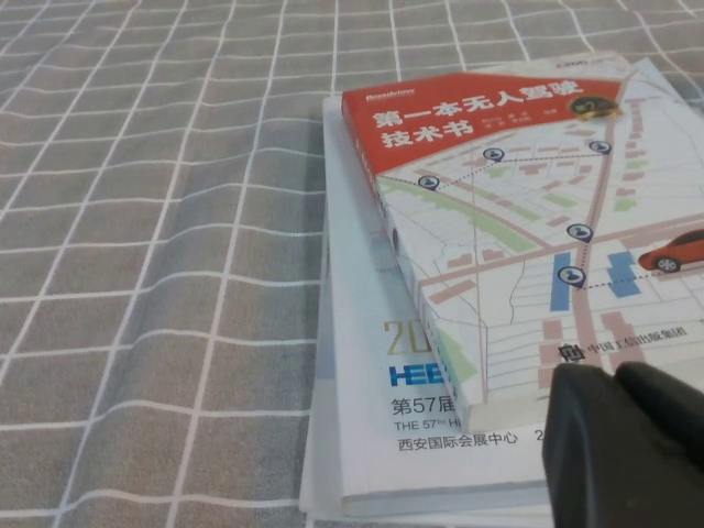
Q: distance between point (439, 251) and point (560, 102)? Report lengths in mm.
141 mm.

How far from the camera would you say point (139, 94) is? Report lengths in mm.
503 mm.

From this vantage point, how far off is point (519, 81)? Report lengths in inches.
15.4 in.

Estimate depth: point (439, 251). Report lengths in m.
0.287 m.

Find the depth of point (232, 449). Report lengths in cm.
25.7 cm.

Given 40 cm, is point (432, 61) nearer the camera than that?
No.

